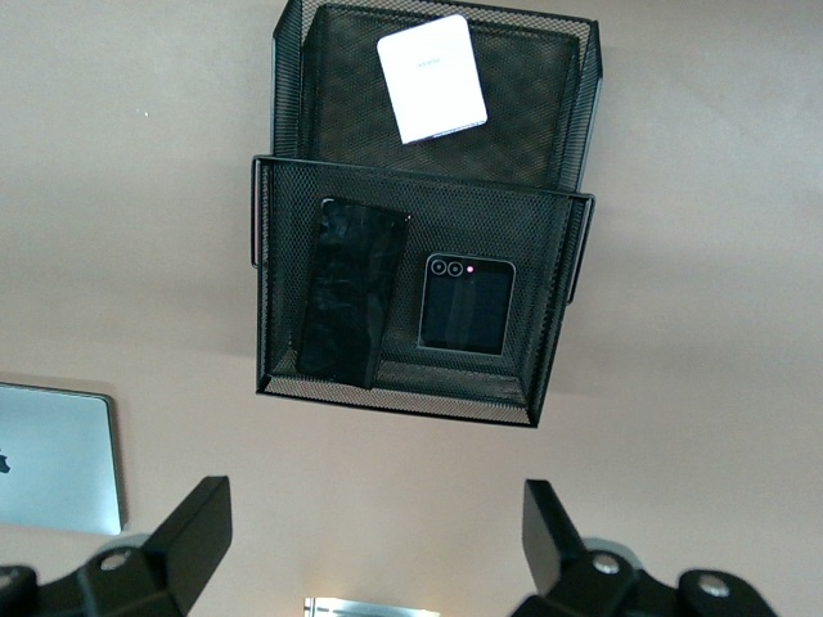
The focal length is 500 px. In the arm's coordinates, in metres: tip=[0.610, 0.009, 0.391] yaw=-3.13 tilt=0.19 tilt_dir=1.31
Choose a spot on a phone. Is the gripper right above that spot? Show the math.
Phone: pixel (361, 238)
Going straight down, the gripper lands at: (414, 285)
Gap right in the image ≈ -0.041 m
Gap up in the image ≈ 0.042 m
Image right, in the arm's axes = (cos(yaw), sin(yaw)) = (cos(-3.13), sin(-3.13)) = (-1.000, -0.012)
Image up, in the arm's axes = (-sin(yaw), cos(yaw)) = (0.012, -1.000)
Move = gap right × image right + gap up × image up = -0.041 × (-1.000, -0.012) + 0.042 × (0.012, -1.000) = (0.042, -0.042) m
Target = tip + move = (0.610, 0.009) + (0.042, -0.042) = (0.652, -0.033) m
Distance to move = √(0.042² + (-0.042)²) = 0.059 m
Lined up (within 0.02 m)? 0.059 ≥ 0.02, so no
